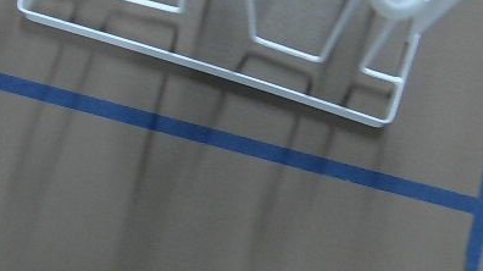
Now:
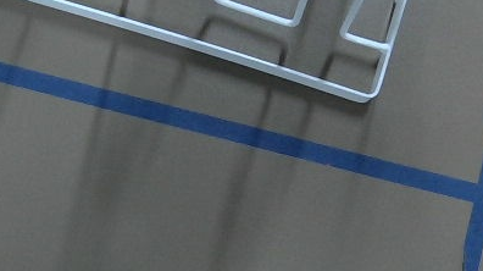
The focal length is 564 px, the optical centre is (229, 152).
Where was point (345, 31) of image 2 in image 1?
[364, 66]
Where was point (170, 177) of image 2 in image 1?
[211, 190]
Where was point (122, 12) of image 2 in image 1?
[172, 49]
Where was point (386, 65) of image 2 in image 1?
[399, 95]
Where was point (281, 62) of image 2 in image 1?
[308, 92]
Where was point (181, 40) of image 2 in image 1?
[223, 73]
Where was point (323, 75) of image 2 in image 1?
[344, 103]
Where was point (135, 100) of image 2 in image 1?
[183, 124]
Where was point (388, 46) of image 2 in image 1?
[401, 80]
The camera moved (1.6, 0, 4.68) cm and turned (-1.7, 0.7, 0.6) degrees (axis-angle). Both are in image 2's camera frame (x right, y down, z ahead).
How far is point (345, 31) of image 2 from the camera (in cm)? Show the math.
Match in image 1: (364, 66)
Lens distortion: small
Corrected for the turn = (364, 66) rotated by (1.7, -0.7, -0.6) degrees = (356, 48)
Disparity in y = 48 - 31 = 17 px
Pixels from centre = 48 - 152 = -104 px
Depth = (focal length * move down - pixels from centre * move ahead) / disparity = (564 * 0 - (-104) * 4.68) / 17 = (0 - (-486.72)) / 17 = 486.72 / 17 = 28.6 cm
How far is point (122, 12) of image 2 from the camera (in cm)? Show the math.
Match in image 1: (172, 49)
Lens distortion: small
Corrected for the turn = (172, 49) rotated by (1.7, -0.7, -0.6) degrees = (164, 32)
Disparity in x = 164 - 122 = 42 px
Pixels from centre = 164 - 229 = -65 px
Depth = (focal length * move right - pixels from centre * move ahead) / disparity = (564 * 1.6 - (-65) * 4.68) / 42 = (902.4 - (-304.2)) / 42 = 1206.6 / 42 = 28.7 cm
